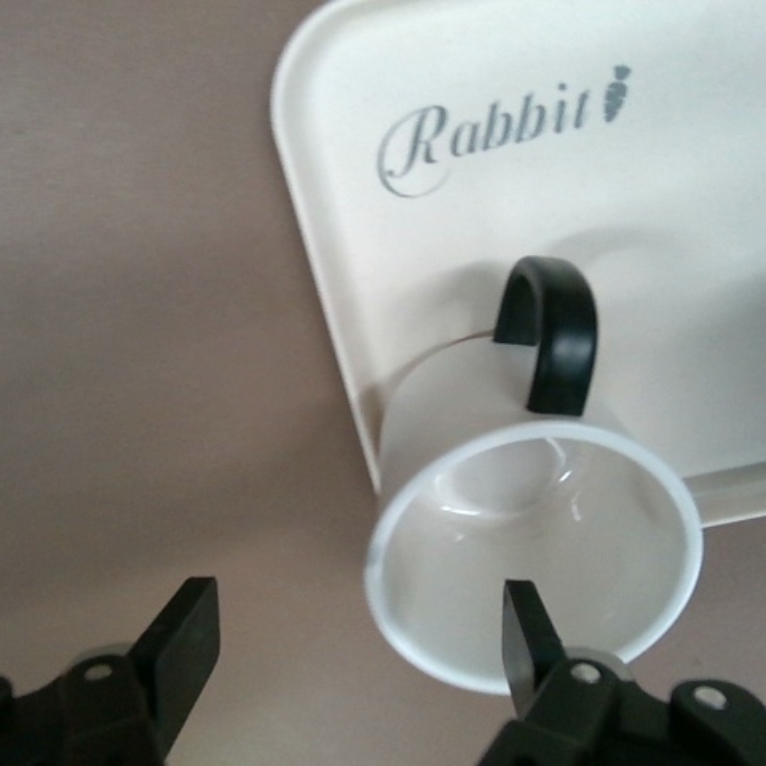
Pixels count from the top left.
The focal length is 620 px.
Is the gripper's horizontal pixel coordinate smaller or larger than the white cup's, when x is measured from the left edge of the camera image?
Answer:
Smaller.
If the robot shifts sideways to the camera's left, does it go toward or away from the white cup?
Answer:
Away from.
In a Cartesian frame with y pointing up over the image, would subtracting the y of the white cup from the y of the black loop handle give a negative or positive number?
Answer:
Positive.
Seen from the camera, would moving rightward make the gripper's sideways miss of the black loop handle worse?
Answer:
No.
Suppose the image is cut in two down the middle and only the right piece is saved. Is the black loop handle in the saved piece?
Answer:
Yes.
In a camera frame with z pointing forward, is the z-offset from the white cup to the black loop handle negative or positive?
Answer:
Negative.
